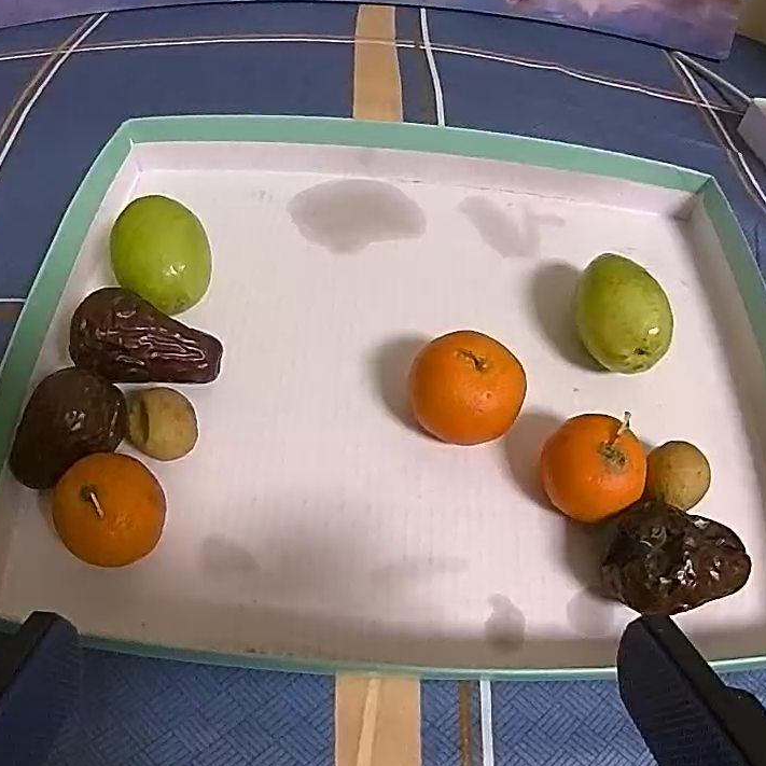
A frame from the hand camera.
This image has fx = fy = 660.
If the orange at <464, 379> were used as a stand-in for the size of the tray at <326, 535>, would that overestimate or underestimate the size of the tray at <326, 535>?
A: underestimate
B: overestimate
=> A: underestimate
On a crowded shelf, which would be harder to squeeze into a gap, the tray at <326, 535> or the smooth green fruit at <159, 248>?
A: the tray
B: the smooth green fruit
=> A: the tray
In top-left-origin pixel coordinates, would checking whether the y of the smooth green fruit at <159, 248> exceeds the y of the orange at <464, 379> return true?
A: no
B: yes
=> A: no
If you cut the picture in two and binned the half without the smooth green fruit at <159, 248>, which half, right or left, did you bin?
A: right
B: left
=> A: right
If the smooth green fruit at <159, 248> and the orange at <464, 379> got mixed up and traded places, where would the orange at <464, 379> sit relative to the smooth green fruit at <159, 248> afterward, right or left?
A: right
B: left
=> B: left
